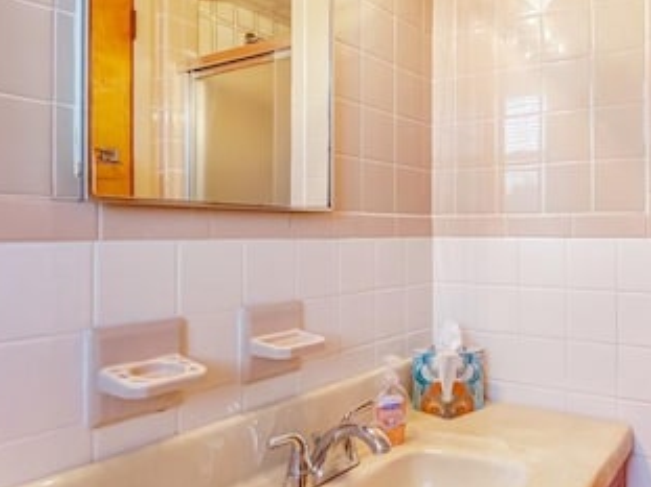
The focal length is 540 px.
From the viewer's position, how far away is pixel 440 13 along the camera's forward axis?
130cm

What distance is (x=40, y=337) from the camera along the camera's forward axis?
0.71 meters

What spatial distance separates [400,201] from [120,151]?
2.04 ft

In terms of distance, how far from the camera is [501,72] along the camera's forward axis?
1.20 m

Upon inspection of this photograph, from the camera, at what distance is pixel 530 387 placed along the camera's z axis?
1158 mm

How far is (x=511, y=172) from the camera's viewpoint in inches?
46.6

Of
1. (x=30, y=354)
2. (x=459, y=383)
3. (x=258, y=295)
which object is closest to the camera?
(x=30, y=354)

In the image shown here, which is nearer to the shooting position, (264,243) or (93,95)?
(93,95)

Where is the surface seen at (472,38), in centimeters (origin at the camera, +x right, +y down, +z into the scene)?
(36, -49, 125)

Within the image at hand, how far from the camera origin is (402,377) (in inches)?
46.9

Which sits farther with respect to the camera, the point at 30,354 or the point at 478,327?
the point at 478,327

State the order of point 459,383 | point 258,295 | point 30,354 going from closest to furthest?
point 30,354, point 258,295, point 459,383

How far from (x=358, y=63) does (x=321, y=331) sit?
0.54 m

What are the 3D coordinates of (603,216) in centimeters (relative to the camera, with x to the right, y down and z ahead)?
(59, -6, 105)

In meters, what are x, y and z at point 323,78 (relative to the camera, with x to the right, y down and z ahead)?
(0.01, -0.31, 1.04)

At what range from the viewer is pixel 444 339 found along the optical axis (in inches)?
48.1

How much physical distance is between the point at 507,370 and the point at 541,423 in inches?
6.7

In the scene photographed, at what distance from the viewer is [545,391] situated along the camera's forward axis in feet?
3.72

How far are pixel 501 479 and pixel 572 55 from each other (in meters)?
0.88

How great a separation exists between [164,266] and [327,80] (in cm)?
47

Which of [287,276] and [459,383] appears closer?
[287,276]

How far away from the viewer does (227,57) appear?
2.99ft

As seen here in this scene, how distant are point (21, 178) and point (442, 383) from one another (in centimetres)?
83
